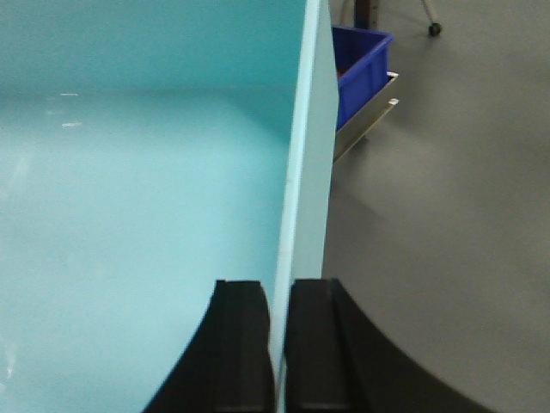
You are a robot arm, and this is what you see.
The actual distance between pixel (37,132) and pixel (308,335) is close to nine inches.
In camera coordinates, pixel (308,335) has a depth of four inches.
From the lens, pixel (131,165) is about nine inches away.
In this image, the depth of pixel (174,176) is roughly nine inches.
Comparing how far pixel (280,34) and pixel (352,400) are from the camera, the nearer is pixel (352,400).
